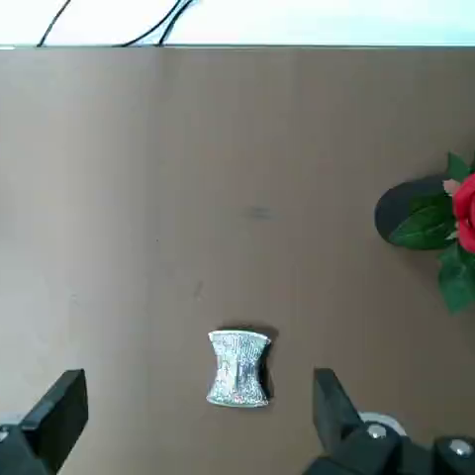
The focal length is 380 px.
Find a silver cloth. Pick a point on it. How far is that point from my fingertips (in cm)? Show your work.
Where the fingertips would meet: pixel (202, 373), depth ≈ 15.6 cm
Silver cloth: pixel (238, 348), depth ≈ 58.3 cm
Ahead = object depth - fingertip depth = 58.3 - 15.6 = 42.7 cm
Right of the fingertips ≈ 3.1 cm
Down from the fingertips ≈ 11.2 cm
Straight-line distance = √(ahead² + right² + down²) = √(42.7² + 3.1² + 11.2²) = 44.3 cm
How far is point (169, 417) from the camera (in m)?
0.60
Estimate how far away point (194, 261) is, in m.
0.60
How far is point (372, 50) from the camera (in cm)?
59.5
